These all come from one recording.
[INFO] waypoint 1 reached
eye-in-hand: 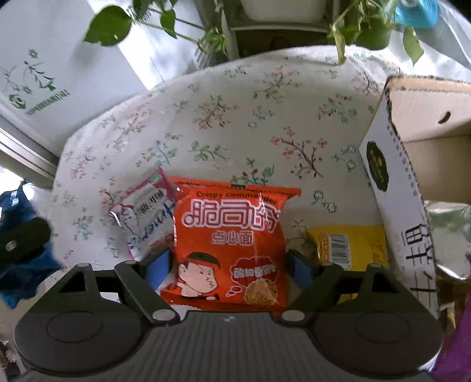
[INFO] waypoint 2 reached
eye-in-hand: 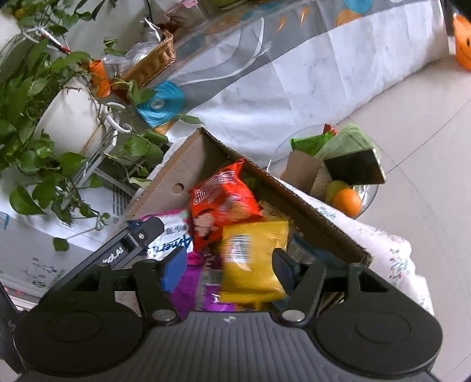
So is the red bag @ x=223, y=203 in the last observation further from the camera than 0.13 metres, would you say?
Yes
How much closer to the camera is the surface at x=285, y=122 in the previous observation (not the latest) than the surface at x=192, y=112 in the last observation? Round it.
0.27 metres
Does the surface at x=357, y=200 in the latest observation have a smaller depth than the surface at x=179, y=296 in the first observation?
No
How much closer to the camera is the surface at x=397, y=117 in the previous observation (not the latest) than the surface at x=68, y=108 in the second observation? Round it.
0.20 metres
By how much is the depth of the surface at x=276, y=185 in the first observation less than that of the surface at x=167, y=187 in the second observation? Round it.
0.16 metres
